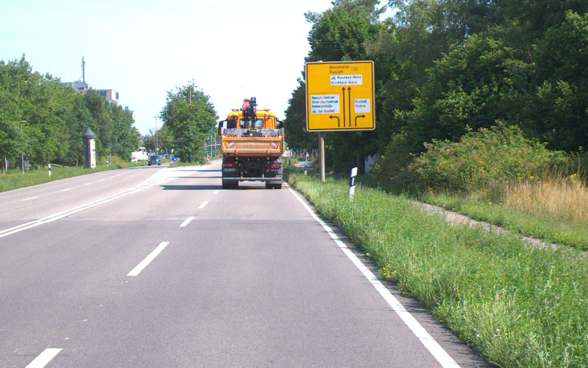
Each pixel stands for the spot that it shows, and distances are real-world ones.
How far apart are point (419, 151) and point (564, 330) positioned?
43.4 metres

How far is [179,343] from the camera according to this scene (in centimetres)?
1049

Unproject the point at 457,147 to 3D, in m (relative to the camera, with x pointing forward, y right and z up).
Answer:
(45.42, 5.71, 1.27)

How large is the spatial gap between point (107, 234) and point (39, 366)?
1471 centimetres

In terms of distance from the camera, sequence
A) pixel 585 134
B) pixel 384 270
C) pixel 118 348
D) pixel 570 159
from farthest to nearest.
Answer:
pixel 585 134 → pixel 570 159 → pixel 384 270 → pixel 118 348

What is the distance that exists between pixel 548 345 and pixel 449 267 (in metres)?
6.51

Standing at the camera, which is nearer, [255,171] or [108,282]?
[108,282]

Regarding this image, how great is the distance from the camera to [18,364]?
9464 millimetres

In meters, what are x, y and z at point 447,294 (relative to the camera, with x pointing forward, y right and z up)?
(12.46, 1.47, -1.05)

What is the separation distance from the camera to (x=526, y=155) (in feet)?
138

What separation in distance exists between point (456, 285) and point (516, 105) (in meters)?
33.8

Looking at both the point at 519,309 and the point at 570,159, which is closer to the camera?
the point at 519,309

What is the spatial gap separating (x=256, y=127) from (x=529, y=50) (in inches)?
497

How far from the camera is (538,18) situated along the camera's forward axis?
5450cm

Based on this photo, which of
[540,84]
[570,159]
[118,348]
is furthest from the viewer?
[540,84]

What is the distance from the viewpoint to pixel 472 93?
4943cm

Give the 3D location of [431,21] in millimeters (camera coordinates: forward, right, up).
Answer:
(73019, 7717, 9088)

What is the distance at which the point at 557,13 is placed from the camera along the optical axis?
53035 mm

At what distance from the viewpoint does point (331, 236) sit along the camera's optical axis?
23.8 meters

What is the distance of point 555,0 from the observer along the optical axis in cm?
5317

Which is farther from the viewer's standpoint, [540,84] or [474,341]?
[540,84]

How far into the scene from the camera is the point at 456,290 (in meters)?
12.5

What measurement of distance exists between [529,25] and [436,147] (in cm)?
591
